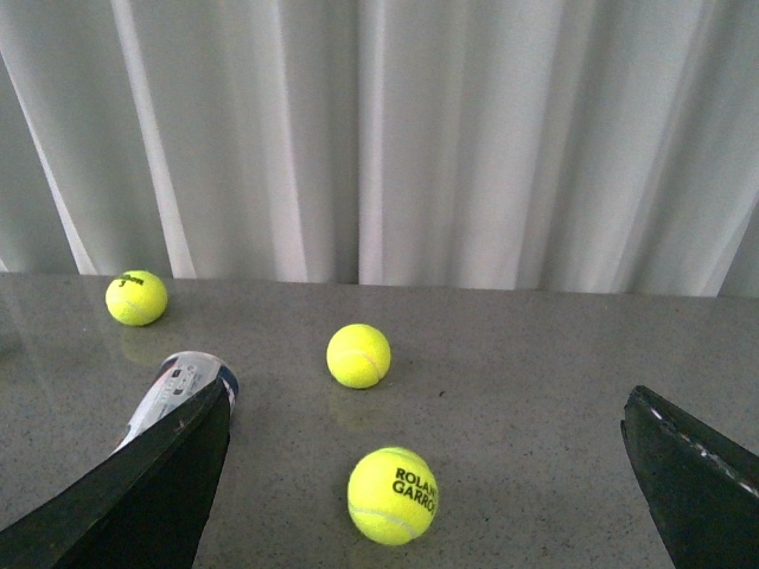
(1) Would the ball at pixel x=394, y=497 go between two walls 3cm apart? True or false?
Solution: False.
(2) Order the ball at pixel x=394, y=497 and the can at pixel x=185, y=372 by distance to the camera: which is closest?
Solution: The ball.
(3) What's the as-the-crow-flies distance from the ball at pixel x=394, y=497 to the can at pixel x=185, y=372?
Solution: ~21.3cm.
